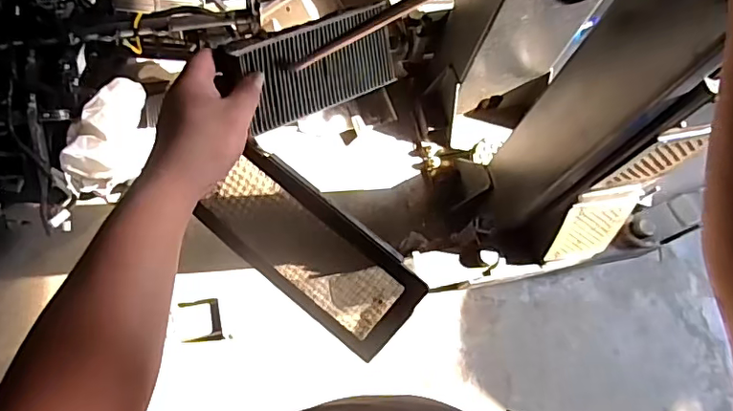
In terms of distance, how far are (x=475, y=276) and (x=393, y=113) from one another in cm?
59.5

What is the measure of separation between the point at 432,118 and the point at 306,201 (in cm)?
132.2

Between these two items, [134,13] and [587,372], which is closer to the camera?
[134,13]

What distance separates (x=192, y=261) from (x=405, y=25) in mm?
908

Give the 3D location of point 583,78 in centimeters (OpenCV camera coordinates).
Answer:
(39.5, -23.3, 101.3)

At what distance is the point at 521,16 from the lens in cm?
131.9

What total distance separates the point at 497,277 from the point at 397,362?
348 millimetres

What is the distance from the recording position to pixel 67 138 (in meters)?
1.30

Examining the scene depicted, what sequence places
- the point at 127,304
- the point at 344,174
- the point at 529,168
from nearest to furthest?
the point at 127,304 → the point at 529,168 → the point at 344,174

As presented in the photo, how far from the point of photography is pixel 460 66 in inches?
60.79

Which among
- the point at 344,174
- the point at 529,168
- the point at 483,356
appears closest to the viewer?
the point at 529,168

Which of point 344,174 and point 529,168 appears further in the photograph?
point 344,174

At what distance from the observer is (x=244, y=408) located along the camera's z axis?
1382mm

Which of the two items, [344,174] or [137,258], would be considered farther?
[344,174]

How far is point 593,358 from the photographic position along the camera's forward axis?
5.070ft

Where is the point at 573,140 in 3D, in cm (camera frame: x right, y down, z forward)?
(40.1, -12.7, 107.9)

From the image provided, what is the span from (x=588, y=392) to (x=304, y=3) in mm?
1390

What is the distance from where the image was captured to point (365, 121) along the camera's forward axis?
169.5 cm

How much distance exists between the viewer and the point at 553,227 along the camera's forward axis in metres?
1.29

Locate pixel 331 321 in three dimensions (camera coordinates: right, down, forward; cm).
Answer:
(-3.1, 10.2, 46.8)

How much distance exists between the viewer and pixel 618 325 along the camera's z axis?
1.53 m

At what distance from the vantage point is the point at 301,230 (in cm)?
47.2

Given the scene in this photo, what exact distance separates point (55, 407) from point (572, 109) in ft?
3.28
